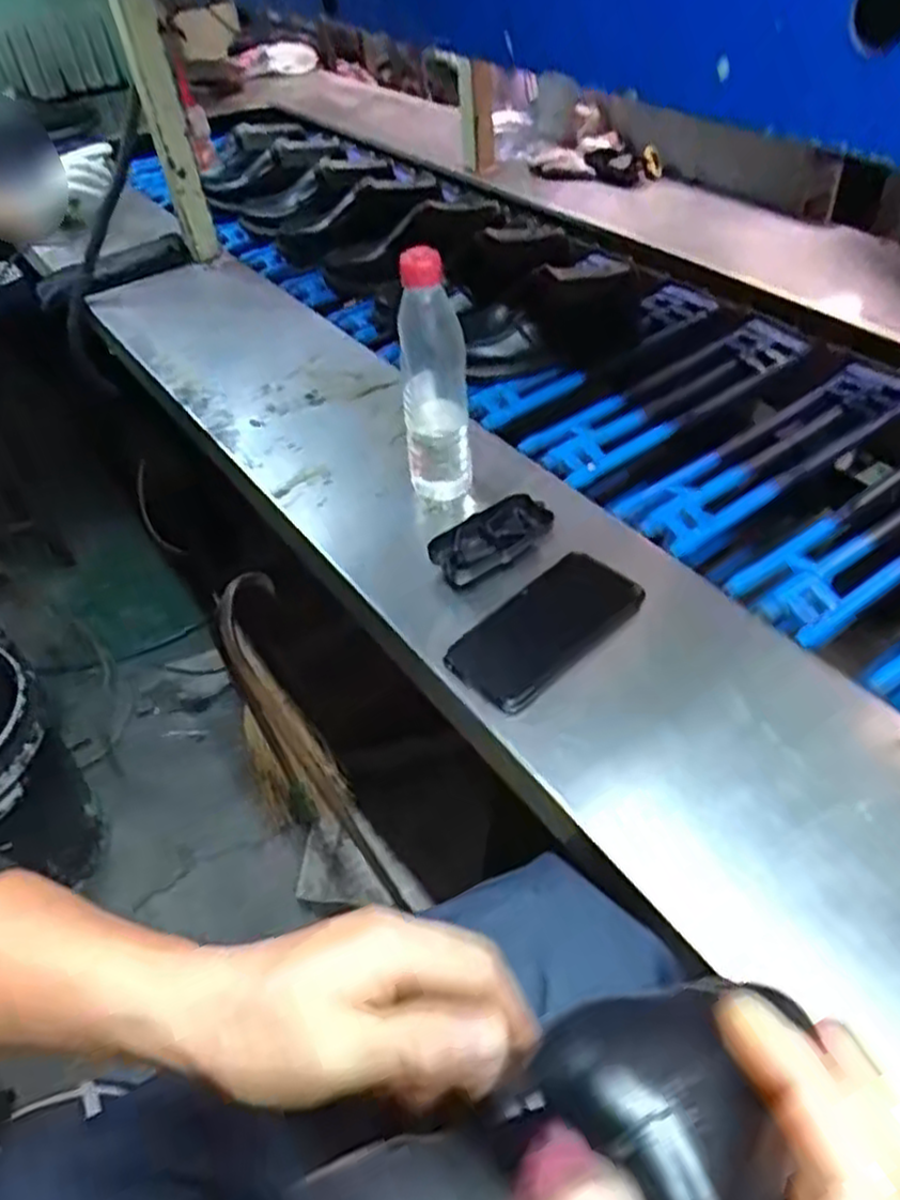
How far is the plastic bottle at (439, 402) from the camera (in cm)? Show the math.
Opposite edges: (424, 245), (445, 526)
Actual size across the view ≈ 24.6 cm
Apparent size = √((445 − 424)² + (526 − 245)²) = 282 px
Focal length ≈ 790 px
Depth = focal length × actual size / apparent size = 790 × 24.6 / 282 = 68.9 cm
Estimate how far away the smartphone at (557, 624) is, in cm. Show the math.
Opposite edges: (472, 689), (612, 568)
Actual size across the view ≈ 14.4 cm
Apparent size = √((612 − 472)² + (689 − 568)²) = 185 px
Depth = focal length × actual size / apparent size = 790 × 14.4 / 185 = 61.5 cm
